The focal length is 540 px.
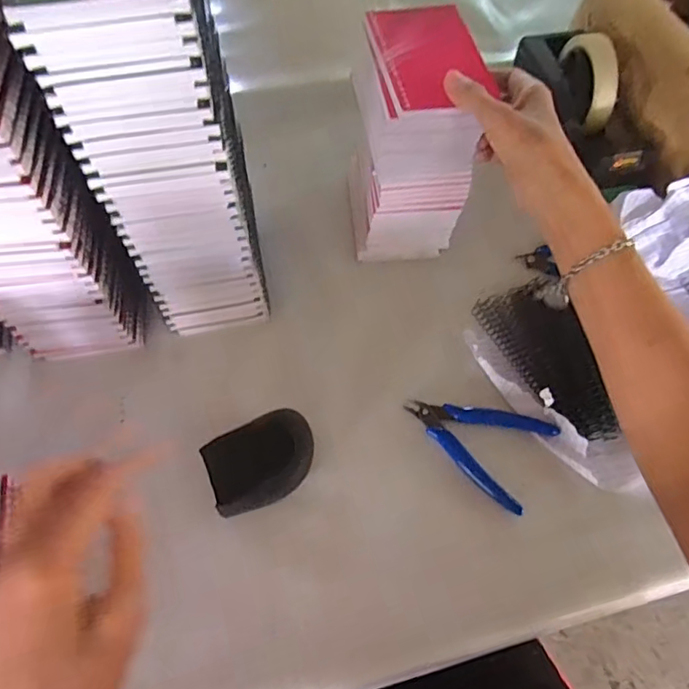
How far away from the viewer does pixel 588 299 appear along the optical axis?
35.5 centimetres

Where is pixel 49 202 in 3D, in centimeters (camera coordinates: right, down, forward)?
(-18.4, -8.8, 34.7)

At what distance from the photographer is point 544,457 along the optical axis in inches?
17.20

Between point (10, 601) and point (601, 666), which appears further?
point (601, 666)

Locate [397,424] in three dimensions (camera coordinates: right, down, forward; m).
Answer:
(0.045, 0.068, 0.452)

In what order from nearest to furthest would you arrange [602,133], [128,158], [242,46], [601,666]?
[128,158]
[602,133]
[242,46]
[601,666]

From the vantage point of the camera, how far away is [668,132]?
51.0 centimetres

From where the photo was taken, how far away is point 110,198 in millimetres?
370

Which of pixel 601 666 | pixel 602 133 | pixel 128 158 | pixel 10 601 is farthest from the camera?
pixel 601 666

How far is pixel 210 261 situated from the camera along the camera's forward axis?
440 mm

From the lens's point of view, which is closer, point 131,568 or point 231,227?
point 131,568

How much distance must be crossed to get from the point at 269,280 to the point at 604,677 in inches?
40.92

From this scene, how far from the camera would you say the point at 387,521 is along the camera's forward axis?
1.358 feet

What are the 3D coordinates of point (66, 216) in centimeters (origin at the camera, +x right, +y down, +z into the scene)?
(-18.4, -8.4, 36.8)

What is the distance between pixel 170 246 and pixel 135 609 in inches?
10.20

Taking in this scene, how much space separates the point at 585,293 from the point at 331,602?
28.1 centimetres

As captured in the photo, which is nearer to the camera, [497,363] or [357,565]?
[357,565]

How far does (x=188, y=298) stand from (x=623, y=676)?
1.102m

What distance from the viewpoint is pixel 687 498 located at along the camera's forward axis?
0.322 meters

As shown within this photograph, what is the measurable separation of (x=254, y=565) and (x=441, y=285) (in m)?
0.299

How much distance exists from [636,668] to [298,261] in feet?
3.433

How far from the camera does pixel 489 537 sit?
40.8cm

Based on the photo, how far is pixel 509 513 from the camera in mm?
413
